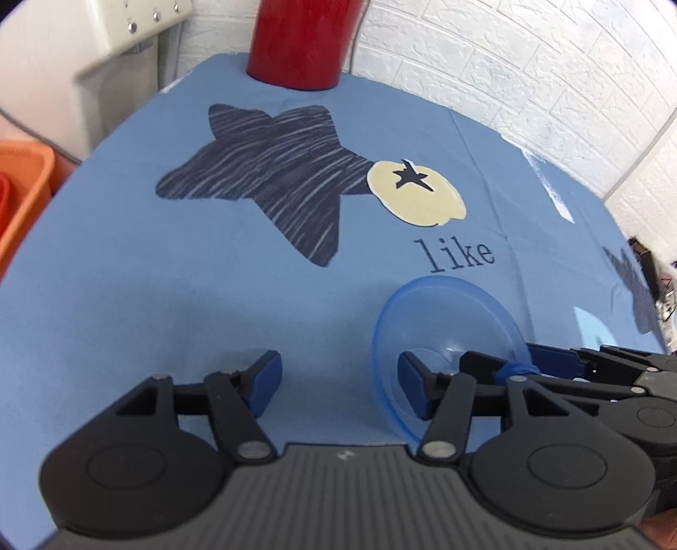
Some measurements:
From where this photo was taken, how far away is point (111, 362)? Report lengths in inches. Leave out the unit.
5.3
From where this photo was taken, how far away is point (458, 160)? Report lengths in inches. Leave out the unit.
14.3
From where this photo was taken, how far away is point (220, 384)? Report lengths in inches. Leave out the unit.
3.5
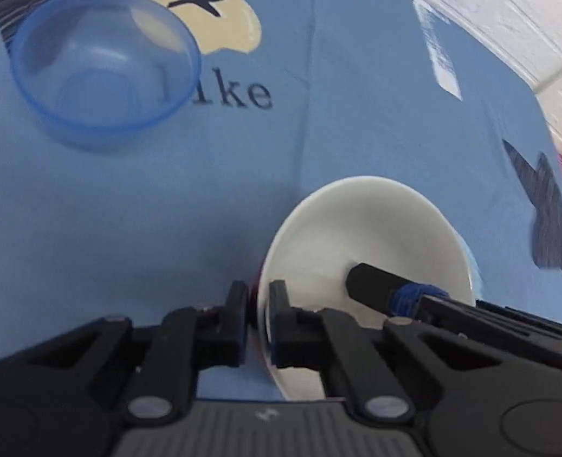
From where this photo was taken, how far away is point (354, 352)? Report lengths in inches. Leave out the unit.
3.2
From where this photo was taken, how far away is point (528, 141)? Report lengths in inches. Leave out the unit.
19.0
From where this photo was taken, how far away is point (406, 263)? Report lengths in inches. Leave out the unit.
7.6
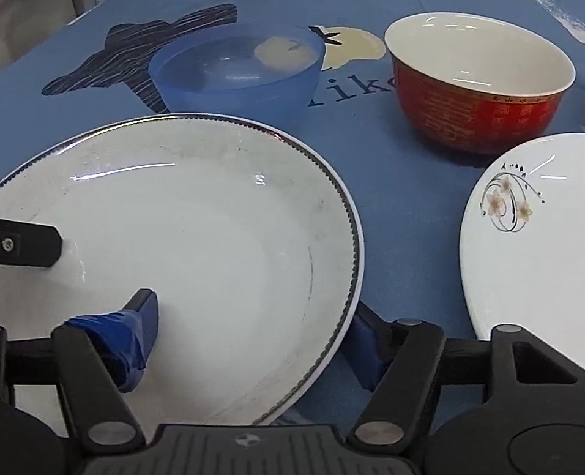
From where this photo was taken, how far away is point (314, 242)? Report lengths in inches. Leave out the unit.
6.2
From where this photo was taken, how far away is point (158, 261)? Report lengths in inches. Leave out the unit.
6.7
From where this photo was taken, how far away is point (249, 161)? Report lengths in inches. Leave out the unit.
7.2
